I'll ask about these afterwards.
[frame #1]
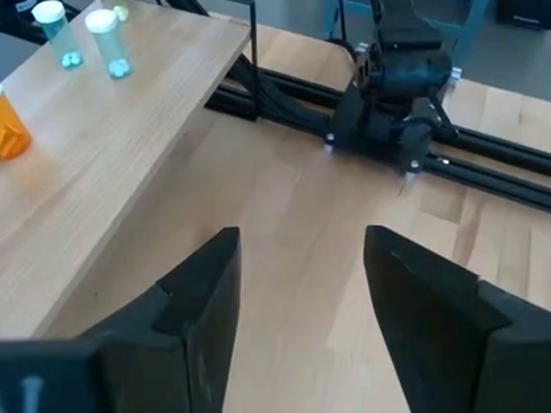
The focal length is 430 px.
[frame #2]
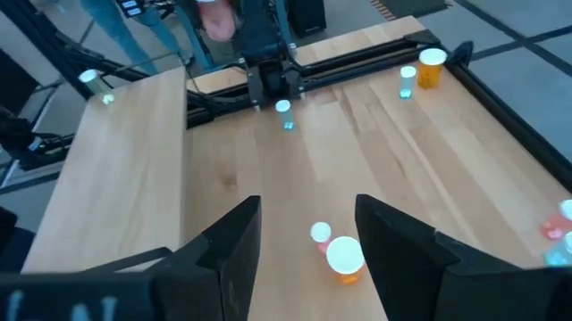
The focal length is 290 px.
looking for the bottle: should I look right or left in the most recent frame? Right.
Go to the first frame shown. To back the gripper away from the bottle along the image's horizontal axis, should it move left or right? Right.
